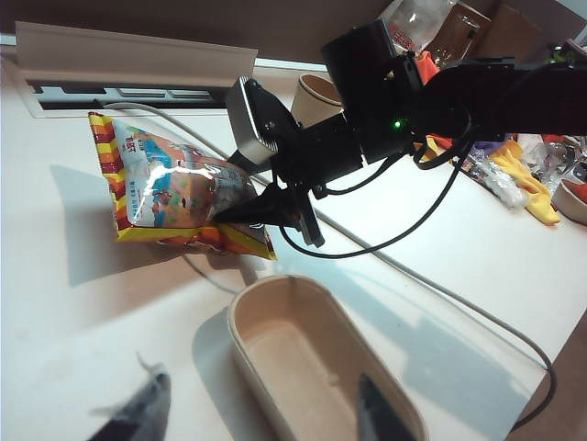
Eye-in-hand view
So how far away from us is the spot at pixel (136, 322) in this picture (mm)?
341 millimeters
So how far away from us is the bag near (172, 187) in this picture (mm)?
330 millimeters
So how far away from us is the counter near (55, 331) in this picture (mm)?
311 millimeters
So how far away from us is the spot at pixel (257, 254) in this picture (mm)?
408 millimeters
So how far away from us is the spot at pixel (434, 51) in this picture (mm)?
998 millimeters
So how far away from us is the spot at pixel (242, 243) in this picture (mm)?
398 millimeters
